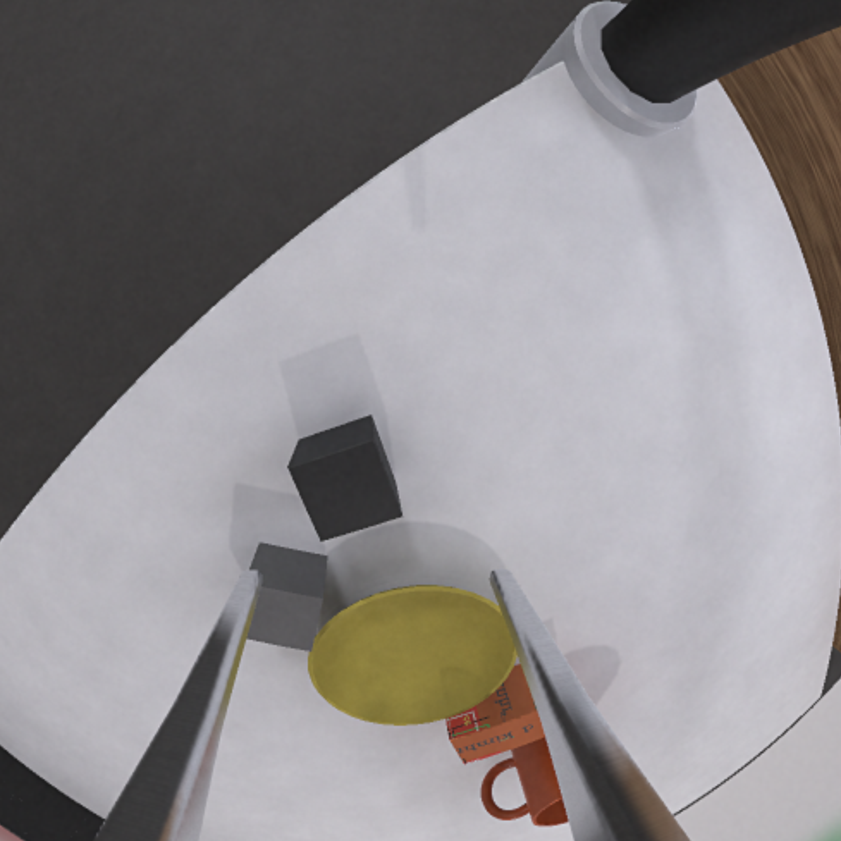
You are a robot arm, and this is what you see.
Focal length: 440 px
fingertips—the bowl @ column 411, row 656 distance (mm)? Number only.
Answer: 182
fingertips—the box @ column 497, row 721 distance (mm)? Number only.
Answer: 210
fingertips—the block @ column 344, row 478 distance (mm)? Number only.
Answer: 69
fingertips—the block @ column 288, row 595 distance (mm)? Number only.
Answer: 100
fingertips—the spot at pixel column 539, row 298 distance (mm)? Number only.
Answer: 166
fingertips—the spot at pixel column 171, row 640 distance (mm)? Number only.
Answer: 232
